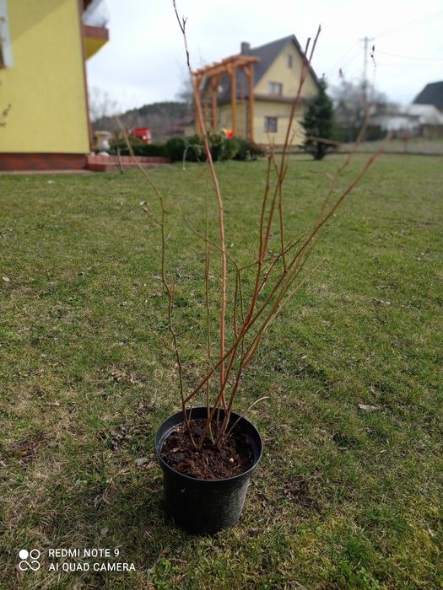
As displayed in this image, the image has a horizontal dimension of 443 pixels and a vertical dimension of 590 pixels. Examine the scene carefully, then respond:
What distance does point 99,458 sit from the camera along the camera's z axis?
2137 mm

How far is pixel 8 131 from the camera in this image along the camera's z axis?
7.95m

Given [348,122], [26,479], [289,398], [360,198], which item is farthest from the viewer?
[360,198]

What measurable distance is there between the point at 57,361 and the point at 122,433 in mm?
808

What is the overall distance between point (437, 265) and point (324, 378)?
2.65 m

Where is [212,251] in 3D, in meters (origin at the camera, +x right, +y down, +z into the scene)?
(-0.11, -0.50, 4.75)

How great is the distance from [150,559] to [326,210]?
572cm

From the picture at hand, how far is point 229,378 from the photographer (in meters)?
2.79

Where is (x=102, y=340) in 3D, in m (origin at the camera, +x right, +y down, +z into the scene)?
(-0.88, 0.34, 3.03)

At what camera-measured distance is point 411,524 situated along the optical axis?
1.86m

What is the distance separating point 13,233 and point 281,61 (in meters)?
29.3

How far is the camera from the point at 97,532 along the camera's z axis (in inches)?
70.0

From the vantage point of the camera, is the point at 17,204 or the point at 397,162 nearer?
the point at 17,204

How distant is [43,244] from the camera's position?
439cm

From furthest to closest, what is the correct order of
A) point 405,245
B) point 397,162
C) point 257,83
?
point 257,83 > point 397,162 > point 405,245

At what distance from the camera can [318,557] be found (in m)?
1.71

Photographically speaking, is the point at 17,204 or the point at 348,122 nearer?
the point at 348,122

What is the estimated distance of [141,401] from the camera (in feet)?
8.29

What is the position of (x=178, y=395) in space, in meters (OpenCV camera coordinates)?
(-0.27, 0.64, 2.59)

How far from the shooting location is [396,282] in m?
4.19

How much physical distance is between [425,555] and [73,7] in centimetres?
1020

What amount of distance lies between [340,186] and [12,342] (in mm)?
7542

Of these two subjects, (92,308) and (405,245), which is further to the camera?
(405,245)
